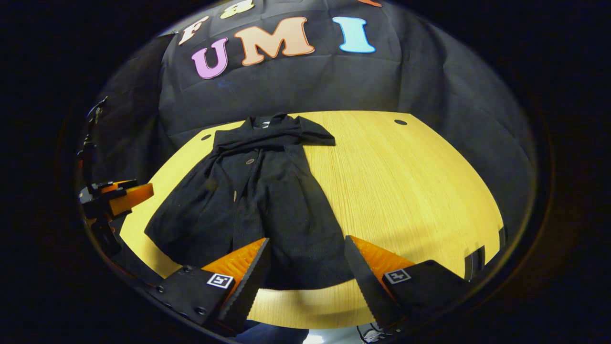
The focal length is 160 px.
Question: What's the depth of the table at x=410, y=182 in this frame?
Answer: About 0.264 m.

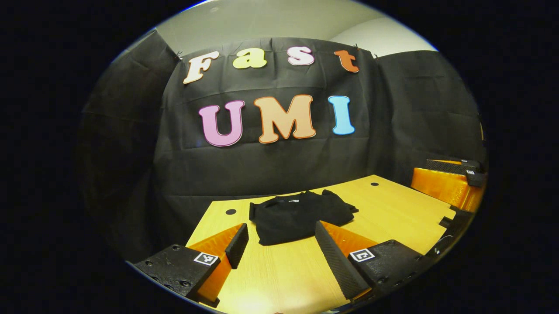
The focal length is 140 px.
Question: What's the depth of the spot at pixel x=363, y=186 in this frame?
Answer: About 0.641 m.

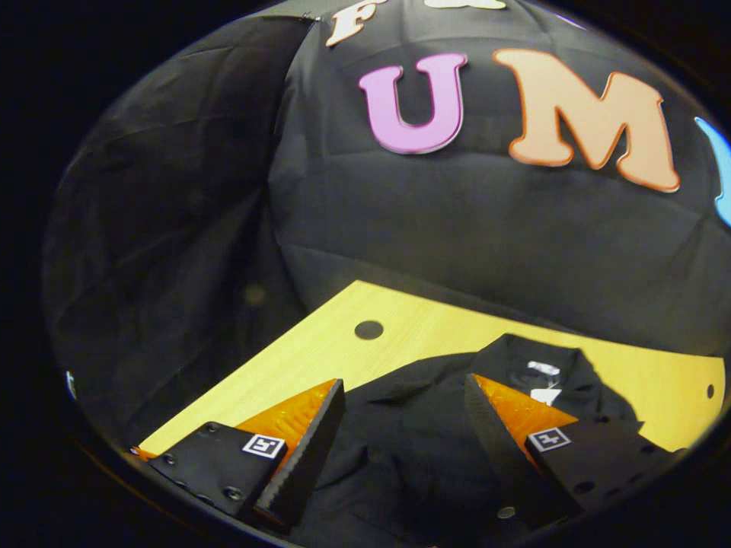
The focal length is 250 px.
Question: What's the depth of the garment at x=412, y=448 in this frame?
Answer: About 0.200 m.

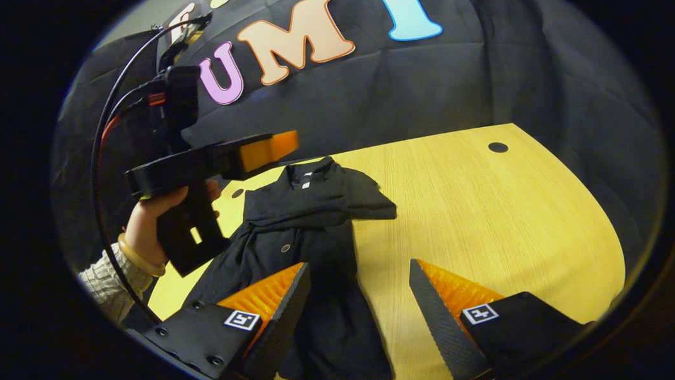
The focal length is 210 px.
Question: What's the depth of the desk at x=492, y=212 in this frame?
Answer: About 0.286 m.

